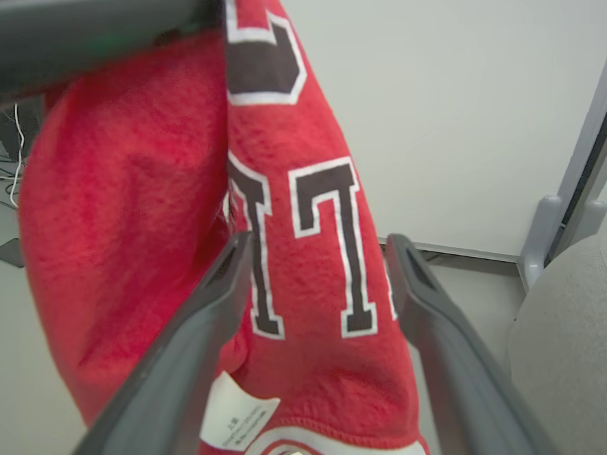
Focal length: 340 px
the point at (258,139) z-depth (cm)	9.4
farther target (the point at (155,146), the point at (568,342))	point at (568,342)
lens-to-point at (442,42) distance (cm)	54.3
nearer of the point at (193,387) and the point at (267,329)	point at (193,387)
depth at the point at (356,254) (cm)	10.6
